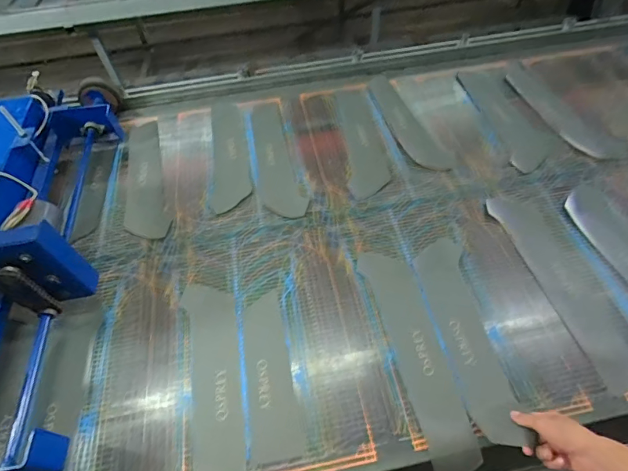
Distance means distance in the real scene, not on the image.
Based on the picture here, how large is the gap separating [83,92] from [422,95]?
107.7 cm

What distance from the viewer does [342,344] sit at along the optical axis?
77.1 centimetres

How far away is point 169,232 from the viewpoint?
0.96m

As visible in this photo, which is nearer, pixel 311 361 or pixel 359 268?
pixel 311 361

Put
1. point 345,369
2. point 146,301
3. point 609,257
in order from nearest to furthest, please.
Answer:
point 345,369 < point 146,301 < point 609,257

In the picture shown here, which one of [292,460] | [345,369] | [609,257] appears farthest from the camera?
[609,257]

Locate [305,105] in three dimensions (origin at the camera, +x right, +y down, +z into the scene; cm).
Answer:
(-2.8, -40.6, 121.7)

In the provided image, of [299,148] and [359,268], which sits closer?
[359,268]

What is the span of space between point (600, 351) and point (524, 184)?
0.48 m

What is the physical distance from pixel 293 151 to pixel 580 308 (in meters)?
0.79

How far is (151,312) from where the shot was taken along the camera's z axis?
0.82 m

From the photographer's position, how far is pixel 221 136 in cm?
116.8

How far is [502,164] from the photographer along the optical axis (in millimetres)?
1127

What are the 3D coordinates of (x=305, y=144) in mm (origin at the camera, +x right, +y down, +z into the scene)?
(-25, -258, 1107)

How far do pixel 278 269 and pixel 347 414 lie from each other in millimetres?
338

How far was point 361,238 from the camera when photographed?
3.052 ft

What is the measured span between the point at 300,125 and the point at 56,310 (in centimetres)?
80.9

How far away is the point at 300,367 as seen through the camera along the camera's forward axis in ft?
2.46

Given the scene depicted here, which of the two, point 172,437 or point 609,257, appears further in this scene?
point 609,257

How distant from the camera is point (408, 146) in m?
1.24

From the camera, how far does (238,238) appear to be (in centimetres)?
93.4

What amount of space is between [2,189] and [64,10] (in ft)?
4.08

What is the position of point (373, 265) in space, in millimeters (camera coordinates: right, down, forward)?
(136, 68, 885)
